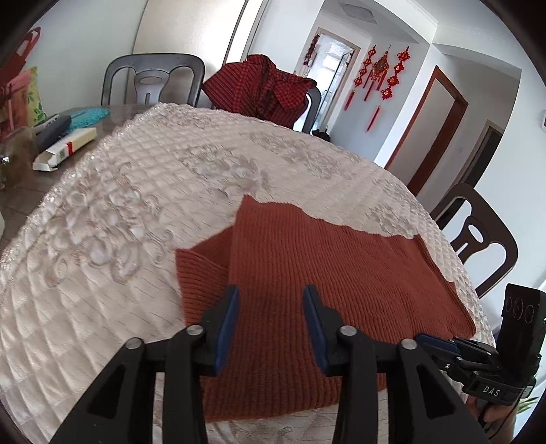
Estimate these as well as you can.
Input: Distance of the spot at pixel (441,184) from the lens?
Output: around 2.050 meters
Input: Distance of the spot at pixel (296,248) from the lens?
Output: around 0.190 meters
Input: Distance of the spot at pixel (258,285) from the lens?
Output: around 0.148 meters
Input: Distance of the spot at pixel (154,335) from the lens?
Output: around 0.110 meters
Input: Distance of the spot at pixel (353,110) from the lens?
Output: around 2.447 meters
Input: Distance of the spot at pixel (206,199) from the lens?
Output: around 0.223 meters
